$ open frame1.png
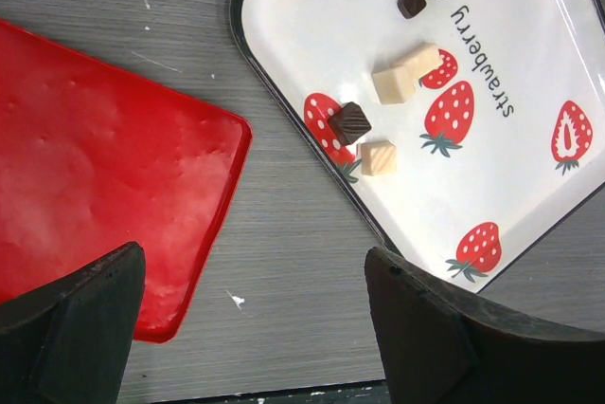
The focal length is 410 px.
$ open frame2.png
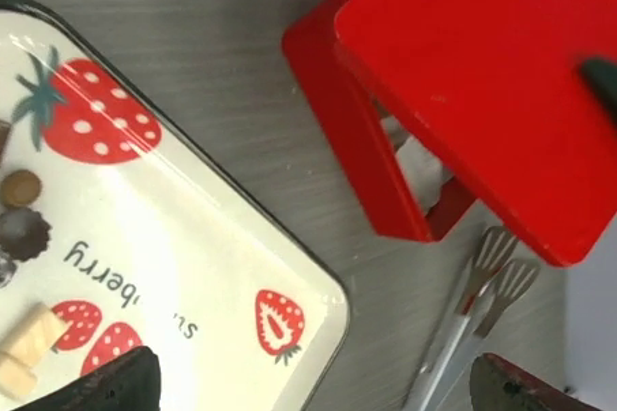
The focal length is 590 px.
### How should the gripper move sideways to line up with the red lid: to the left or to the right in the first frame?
Left.

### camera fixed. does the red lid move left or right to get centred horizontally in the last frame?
Left.

